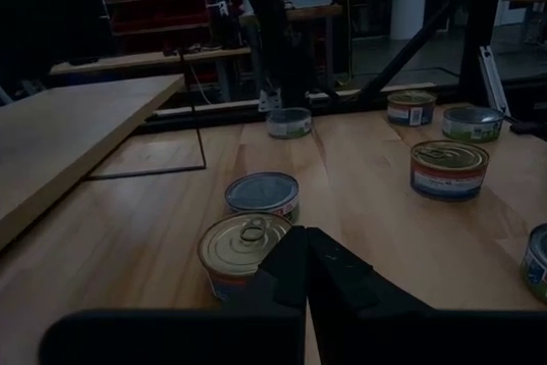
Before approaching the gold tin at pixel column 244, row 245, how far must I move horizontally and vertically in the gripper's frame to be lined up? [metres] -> 0.041 to the left, 0.089 down
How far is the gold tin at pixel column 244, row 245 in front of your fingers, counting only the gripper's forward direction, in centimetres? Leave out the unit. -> 15.3
